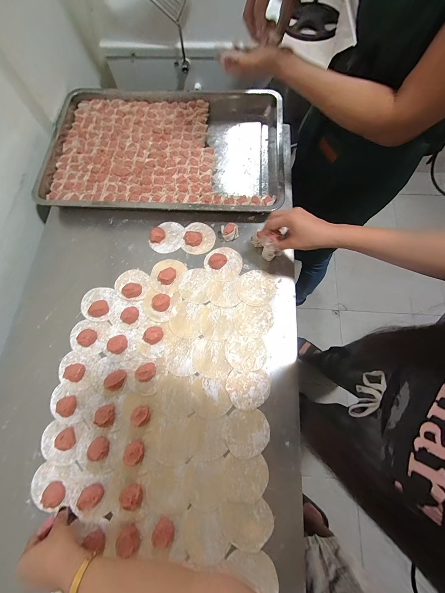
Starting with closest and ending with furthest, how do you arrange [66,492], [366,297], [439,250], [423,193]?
[439,250] < [66,492] < [366,297] < [423,193]

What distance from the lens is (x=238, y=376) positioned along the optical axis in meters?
0.464

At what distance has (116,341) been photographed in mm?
475

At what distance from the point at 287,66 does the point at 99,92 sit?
0.551 metres

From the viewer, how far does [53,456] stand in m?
0.421

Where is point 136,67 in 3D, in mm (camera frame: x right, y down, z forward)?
(-254, -681, 710)

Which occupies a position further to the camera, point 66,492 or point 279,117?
point 279,117

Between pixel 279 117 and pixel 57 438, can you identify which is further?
pixel 279 117

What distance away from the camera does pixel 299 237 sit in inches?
15.98

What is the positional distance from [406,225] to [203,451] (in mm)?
1909

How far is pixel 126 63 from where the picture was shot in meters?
0.704

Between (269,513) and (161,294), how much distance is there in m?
0.434

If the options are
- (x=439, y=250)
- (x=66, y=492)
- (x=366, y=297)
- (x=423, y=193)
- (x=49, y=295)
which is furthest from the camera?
(x=423, y=193)

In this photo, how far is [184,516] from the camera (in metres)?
0.398

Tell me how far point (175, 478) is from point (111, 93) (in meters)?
0.954

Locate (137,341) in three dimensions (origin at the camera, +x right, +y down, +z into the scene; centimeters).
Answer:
(-17.3, 9.1, 48.6)

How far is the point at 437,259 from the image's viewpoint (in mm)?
340

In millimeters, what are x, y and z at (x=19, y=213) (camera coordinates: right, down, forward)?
(-523, -215, 616)

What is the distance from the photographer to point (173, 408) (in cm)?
44.8

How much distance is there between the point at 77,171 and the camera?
1.932 feet

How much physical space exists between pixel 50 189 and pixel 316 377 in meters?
1.272

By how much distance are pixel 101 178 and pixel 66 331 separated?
372 mm

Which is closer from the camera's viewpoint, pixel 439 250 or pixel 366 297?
pixel 439 250
